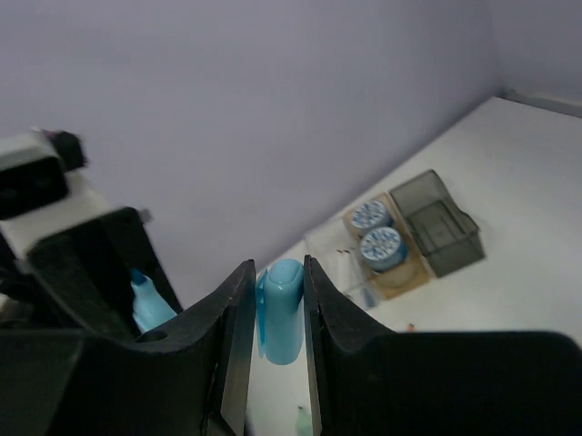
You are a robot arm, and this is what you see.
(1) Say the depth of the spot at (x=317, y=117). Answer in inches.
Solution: 25.8 inches
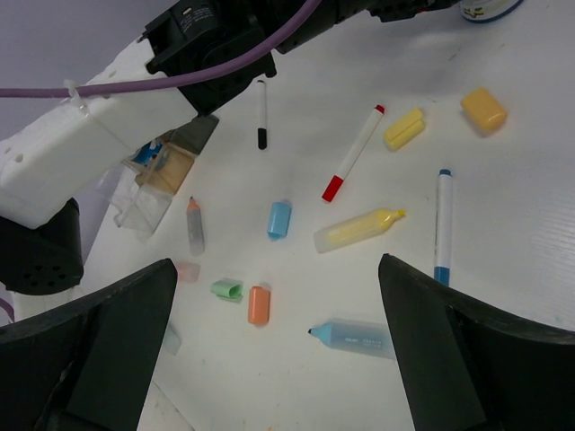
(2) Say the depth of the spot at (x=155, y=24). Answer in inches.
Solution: 10.6 inches
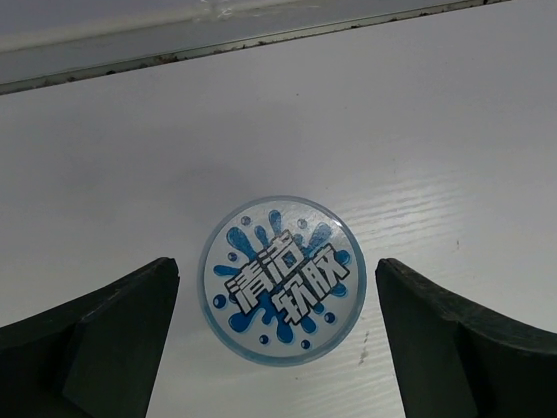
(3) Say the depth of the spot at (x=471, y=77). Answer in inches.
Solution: 9.5 inches
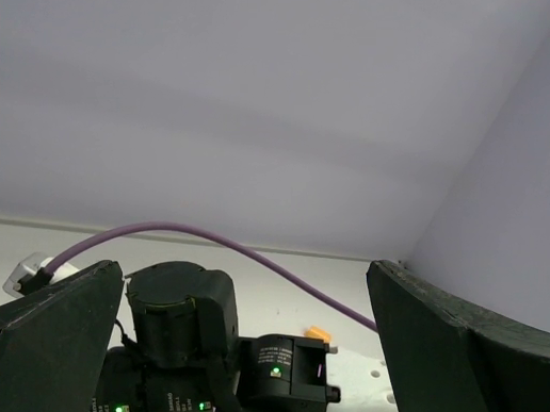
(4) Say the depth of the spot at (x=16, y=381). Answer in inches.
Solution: 3.3 inches
